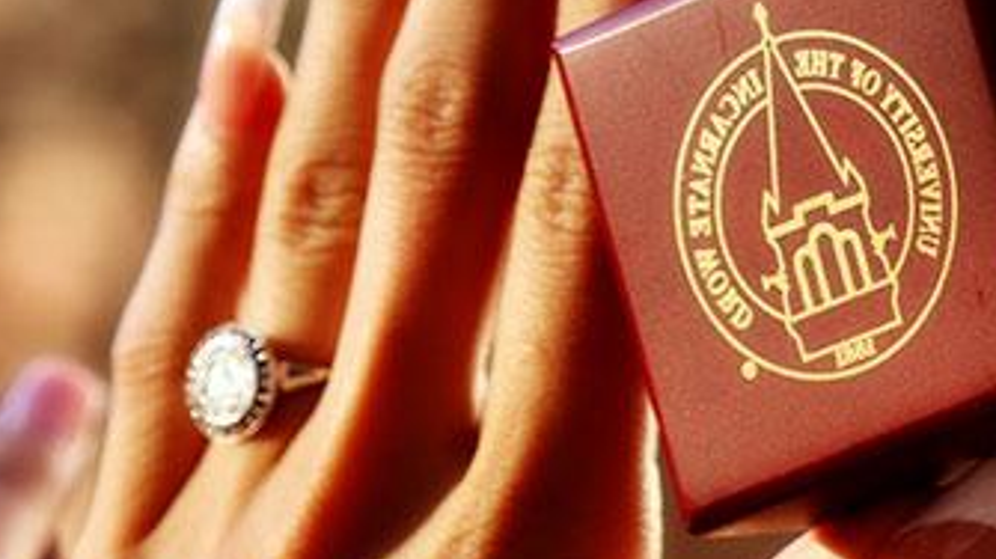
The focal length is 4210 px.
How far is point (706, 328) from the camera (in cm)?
40.1
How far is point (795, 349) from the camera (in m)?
0.396
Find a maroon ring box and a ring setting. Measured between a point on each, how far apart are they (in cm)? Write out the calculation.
Maroon ring box: at (848, 212), depth ≈ 39.3 cm
Ring setting: at (239, 382), depth ≈ 45.9 cm
Difference across the image ≈ 6.1 cm
Depth difference = 45.9 − 39.3 = 6.6 cm
Straight-line distance = √(difference across the image² + depth difference²) = √(6.1² + 6.6²) = 9.0 cm
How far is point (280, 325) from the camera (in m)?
0.462
